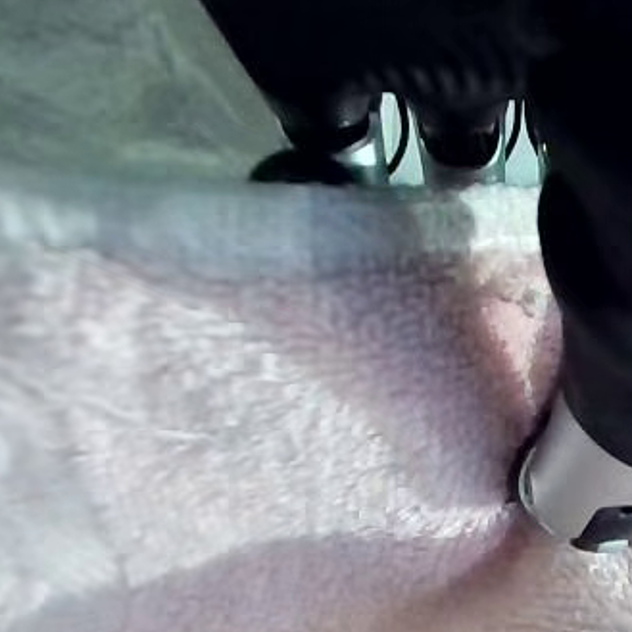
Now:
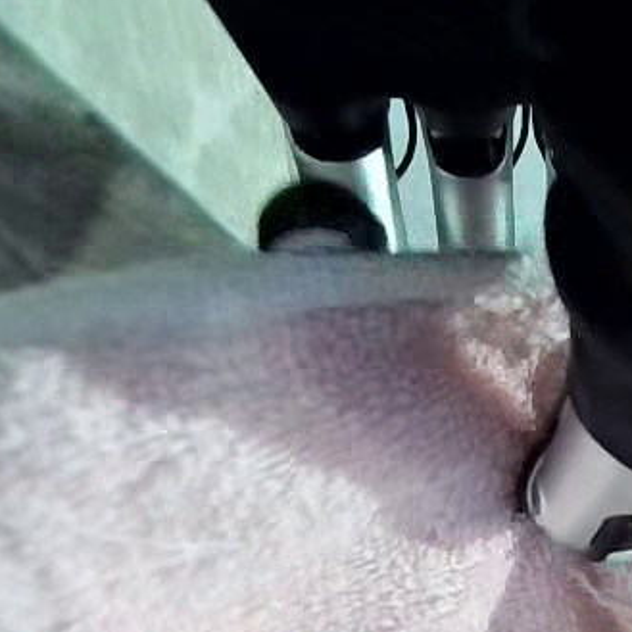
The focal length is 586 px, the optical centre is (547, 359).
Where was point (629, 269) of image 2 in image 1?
on the gripper
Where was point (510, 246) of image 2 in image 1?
hidden
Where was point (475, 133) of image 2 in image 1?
on the gripper
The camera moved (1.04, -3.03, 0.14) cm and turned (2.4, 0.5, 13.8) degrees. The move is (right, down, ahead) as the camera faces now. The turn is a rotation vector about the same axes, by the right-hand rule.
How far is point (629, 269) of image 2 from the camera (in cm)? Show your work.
Same point in image 1: it moves with the camera, so can't triangulate
Estimated depth ~ 7.0 cm
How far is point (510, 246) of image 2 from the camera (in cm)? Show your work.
Same point in image 1: hidden, so can't triangulate
Estimated depth ~ 14.2 cm
